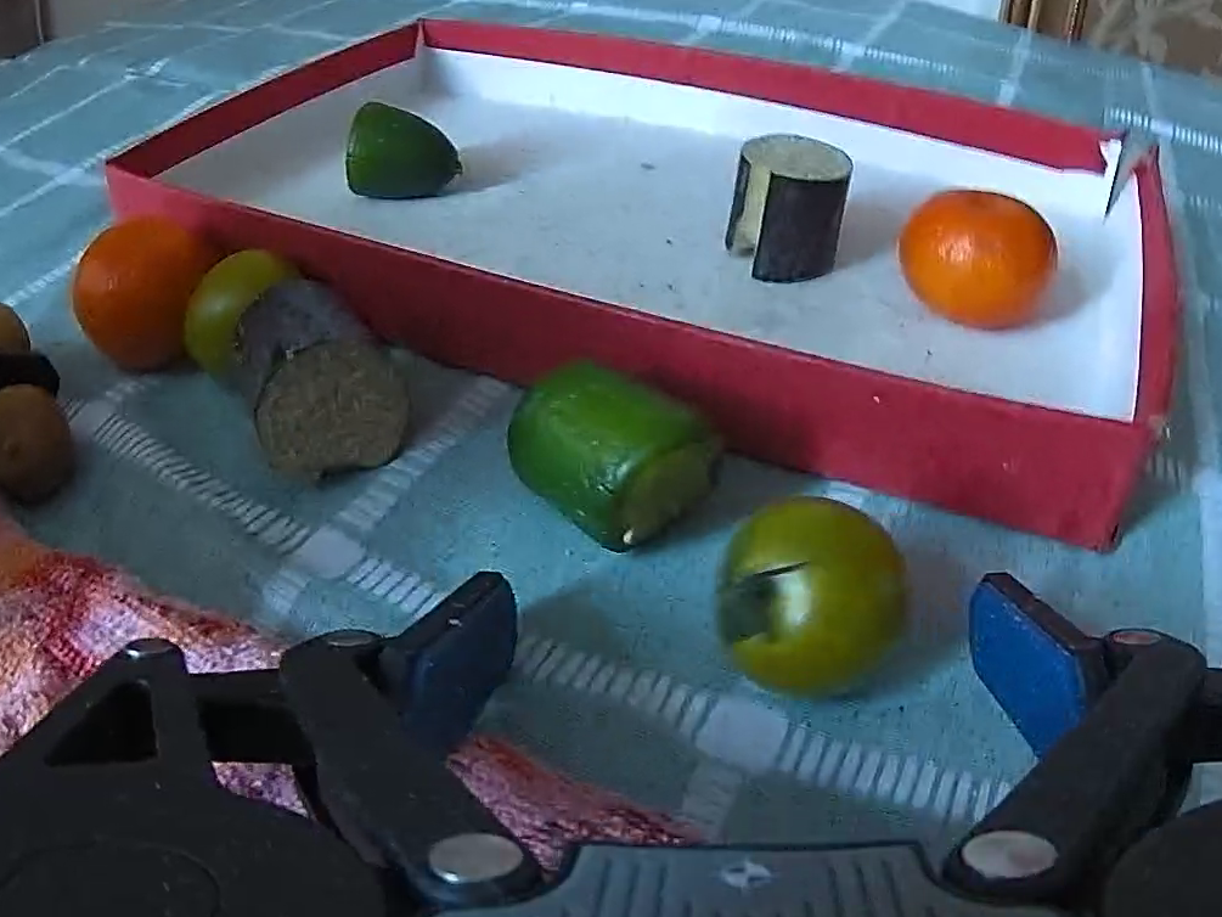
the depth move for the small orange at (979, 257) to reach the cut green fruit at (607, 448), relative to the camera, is closer
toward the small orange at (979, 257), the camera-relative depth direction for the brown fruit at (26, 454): farther
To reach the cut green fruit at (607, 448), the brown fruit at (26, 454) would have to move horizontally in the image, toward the right.
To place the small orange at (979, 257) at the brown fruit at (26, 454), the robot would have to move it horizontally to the left in the image.
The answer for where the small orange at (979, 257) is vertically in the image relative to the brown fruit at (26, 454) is up.
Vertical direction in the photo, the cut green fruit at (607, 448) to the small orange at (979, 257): up.
